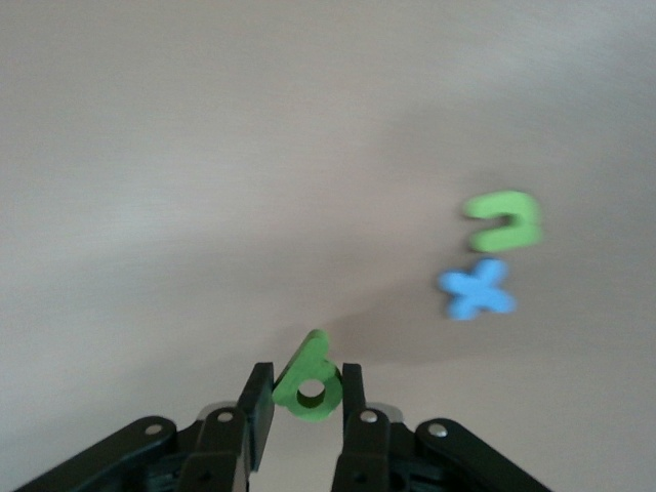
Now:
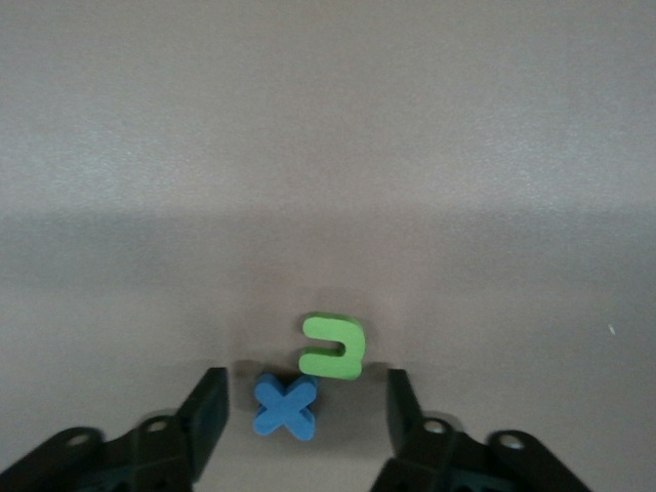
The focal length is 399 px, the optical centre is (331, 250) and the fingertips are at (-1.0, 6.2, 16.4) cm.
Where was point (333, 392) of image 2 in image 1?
[517, 261]
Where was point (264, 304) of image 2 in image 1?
[428, 207]
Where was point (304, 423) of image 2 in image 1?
[504, 294]
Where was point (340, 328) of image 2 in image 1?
[509, 201]
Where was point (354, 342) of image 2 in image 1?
[525, 208]
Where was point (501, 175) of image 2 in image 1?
out of view
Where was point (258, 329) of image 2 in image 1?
[428, 233]
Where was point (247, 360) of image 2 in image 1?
[428, 260]
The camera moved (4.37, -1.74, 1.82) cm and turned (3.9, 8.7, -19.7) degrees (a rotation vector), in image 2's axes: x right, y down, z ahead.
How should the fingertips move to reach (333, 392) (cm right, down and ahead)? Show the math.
In image 1: (517, 261)
Lens distortion: small
Without the rotation = (517, 261) rotated by (-3.9, -8.7, 19.7) degrees = (432, 336)
Shift in x = 432 - 333 = 99 px
Pixels from centre = 432 - 331 = 101 px
Depth = (focal length * move right - pixels from centre * move ahead) / shift = (399 * 4.37 - 101 * 1.82) / 99 = (1743.63 - 183.82) / 99 = 1559.81 / 99 = 15.8 cm
Right of the camera = (x - centre x) * depth / focal length = (333 - 331) * 15.8 / 399 = 0.1 cm
Down from the camera = (y - centre y) * depth / focal length = (392 - 250) * 15.8 / 399 = 5.6 cm
Offset = (right, down, depth) - fingertips = (0.1, 5.6, 15.8) - (-1.0, 6.2, 16.4) = (1.1, -0.6, -0.6) cm
Is that point where the fingertips would close? yes
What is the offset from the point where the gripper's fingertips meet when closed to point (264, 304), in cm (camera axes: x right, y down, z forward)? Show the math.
In image 1: (428, 207)
Lens distortion: small
Without the rotation = (428, 207) rotated by (-3.9, -8.7, 19.7) degrees = (371, 259)
Shift in x = 371 - 264 = 107 px
Pixels from centre = 371 - 331 = 40 px
Depth = (focal length * move right - pixels from centre * move ahead) / shift = (399 * 4.37 - 40 * 1.82) / 107 = (1743.63 - 72.8) / 107 = 1670.83 / 107 = 15.6 cm
Right of the camera = (x - centre x) * depth / focal length = (264 - 331) * 15.6 / 399 = -2.6 cm
Down from the camera = (y - centre y) * depth / focal length = (304 - 250) * 15.6 / 399 = 2.1 cm
Offset = (right, down, depth) - fingertips = (-2.6, 2.1, 15.6) - (-1.0, 6.2, 16.4) = (-1.6, -4.1, -0.8) cm
Is that point where the fingertips would close? no
